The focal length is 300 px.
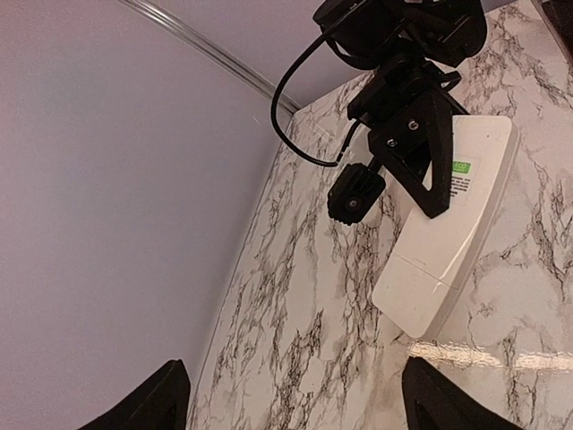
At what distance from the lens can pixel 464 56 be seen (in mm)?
212

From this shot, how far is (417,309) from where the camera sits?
15.7 centimetres

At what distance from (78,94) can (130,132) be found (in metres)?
0.17

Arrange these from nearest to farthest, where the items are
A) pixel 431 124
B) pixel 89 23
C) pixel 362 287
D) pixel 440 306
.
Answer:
pixel 440 306 < pixel 431 124 < pixel 362 287 < pixel 89 23

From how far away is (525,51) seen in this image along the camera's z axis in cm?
31.0

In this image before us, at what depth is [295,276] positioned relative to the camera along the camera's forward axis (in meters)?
0.51

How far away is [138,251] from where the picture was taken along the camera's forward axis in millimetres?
607

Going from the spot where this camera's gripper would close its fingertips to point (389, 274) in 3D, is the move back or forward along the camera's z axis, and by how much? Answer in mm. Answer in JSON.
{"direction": "forward", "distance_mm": 93}

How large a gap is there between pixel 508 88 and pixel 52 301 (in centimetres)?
88.6

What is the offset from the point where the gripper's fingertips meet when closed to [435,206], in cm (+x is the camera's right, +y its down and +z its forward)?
(8.2, -6.2, 6.9)

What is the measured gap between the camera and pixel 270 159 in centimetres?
85.5

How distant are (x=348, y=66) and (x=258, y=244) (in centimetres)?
50.8

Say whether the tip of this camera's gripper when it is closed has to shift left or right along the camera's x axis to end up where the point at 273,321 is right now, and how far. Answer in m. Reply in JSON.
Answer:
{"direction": "left", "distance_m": 0.033}

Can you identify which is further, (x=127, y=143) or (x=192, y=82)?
(x=192, y=82)

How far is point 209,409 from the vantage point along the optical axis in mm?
525

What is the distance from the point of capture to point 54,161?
0.51 m

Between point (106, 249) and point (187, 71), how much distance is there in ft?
1.68

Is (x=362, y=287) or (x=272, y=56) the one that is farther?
(x=272, y=56)

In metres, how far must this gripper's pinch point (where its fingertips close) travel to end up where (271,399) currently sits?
0.39

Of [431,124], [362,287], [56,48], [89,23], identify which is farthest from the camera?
[89,23]

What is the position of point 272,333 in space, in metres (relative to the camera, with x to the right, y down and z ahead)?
(-0.033, 0.190, 0.489)

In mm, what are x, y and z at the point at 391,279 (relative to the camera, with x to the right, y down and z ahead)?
(63, 37, 183)

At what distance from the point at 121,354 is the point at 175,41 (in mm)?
819

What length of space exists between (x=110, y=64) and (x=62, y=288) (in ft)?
1.78

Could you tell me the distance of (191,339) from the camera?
645 mm

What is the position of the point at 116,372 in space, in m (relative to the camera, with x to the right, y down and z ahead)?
(-0.383, 0.330, 0.529)

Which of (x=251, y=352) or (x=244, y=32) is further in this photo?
(x=244, y=32)
